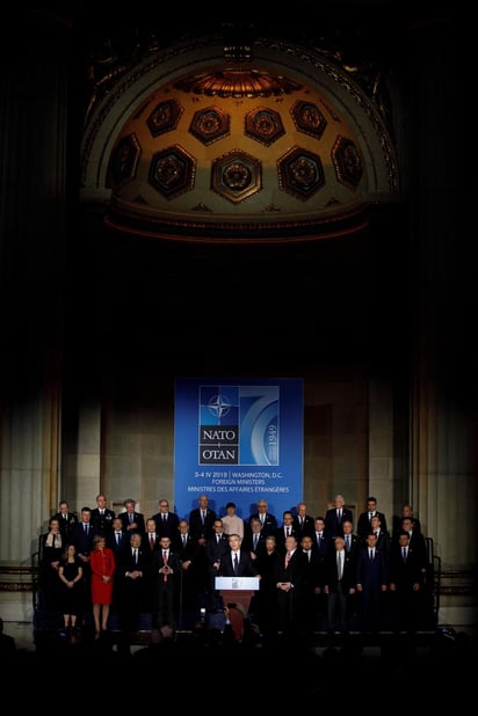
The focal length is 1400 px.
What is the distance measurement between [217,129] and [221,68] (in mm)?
2604

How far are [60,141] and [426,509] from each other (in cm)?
807

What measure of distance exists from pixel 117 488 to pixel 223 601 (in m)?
6.18

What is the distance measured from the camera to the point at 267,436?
80.4 feet

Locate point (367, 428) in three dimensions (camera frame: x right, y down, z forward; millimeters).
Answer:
(2271, 1244, 24844)

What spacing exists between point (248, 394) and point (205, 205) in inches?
167

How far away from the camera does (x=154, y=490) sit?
2597cm

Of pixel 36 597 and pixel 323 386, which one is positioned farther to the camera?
pixel 323 386

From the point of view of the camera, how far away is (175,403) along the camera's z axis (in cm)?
2444

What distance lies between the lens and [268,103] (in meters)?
25.7

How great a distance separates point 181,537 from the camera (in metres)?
21.3

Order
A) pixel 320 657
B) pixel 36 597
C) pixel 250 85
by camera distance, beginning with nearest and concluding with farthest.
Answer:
1. pixel 320 657
2. pixel 36 597
3. pixel 250 85

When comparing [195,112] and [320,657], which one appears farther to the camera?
[195,112]

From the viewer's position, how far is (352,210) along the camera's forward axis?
25297mm

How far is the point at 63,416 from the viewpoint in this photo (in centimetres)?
2266

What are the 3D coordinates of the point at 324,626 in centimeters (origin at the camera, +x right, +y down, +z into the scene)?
(125, 394, 2055)

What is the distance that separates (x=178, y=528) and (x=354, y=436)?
529 cm

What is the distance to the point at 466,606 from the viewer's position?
21.0 m

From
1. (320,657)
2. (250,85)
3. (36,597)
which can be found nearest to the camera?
(320,657)

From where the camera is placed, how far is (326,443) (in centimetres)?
2600

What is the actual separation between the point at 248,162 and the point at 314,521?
8061 mm

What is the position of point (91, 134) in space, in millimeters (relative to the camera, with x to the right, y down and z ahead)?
(-2426, -3663, 23000)
